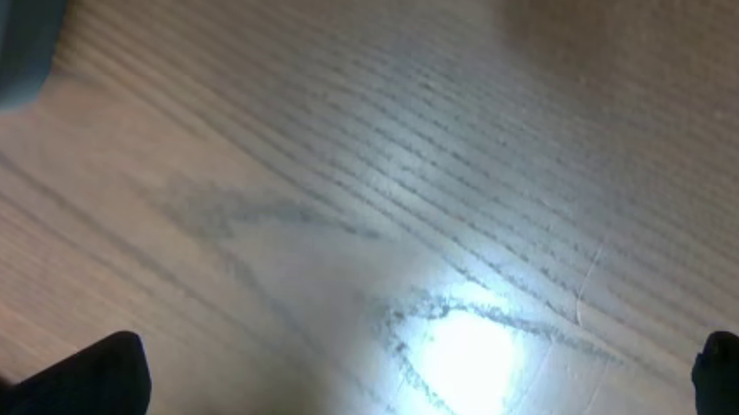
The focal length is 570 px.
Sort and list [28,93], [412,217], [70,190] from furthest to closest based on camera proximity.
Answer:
1. [70,190]
2. [28,93]
3. [412,217]

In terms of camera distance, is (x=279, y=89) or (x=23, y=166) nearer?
(x=279, y=89)

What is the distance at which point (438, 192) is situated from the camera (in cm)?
22.1

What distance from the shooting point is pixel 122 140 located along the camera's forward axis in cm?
26.5

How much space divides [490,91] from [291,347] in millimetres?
152

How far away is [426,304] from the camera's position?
0.790ft

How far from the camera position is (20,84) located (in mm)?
255

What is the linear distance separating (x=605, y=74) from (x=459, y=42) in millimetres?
52

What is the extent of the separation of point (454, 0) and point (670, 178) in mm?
98

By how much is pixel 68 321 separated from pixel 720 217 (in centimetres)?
31.7

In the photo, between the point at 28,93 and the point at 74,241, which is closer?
the point at 28,93

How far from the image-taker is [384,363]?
259 millimetres

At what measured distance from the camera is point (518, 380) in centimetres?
23.8

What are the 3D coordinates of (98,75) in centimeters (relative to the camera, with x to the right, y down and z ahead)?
(-12.0, -5.9, 25.7)

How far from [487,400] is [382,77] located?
0.473 ft

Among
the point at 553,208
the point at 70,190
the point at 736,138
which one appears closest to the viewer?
the point at 736,138

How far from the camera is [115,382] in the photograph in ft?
0.31

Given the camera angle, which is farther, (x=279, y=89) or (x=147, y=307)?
(x=147, y=307)

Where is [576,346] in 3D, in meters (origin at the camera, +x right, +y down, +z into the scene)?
(0.083, 0.055, 0.224)

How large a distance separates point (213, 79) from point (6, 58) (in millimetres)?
82

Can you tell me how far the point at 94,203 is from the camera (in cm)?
28.4

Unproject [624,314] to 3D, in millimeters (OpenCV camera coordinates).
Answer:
(98, 41, 212)

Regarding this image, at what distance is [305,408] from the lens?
28.4 cm
